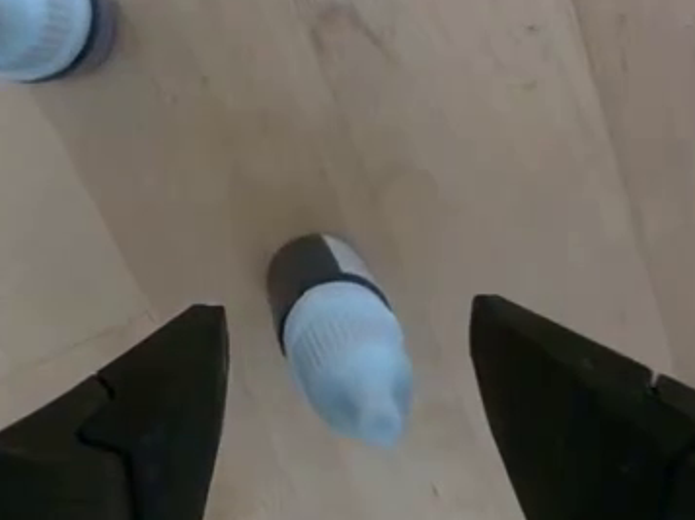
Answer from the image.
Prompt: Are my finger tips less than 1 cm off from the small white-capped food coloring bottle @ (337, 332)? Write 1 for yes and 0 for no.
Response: 0

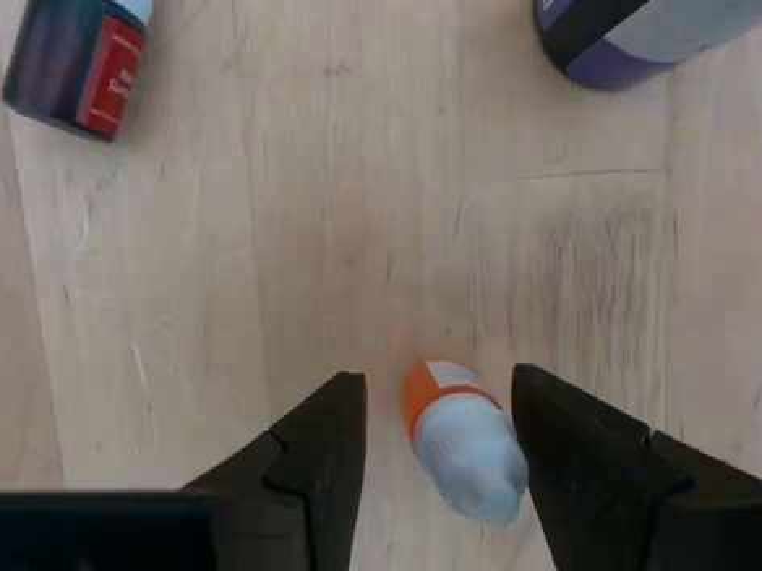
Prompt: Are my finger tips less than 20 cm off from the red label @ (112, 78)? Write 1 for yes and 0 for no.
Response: 1

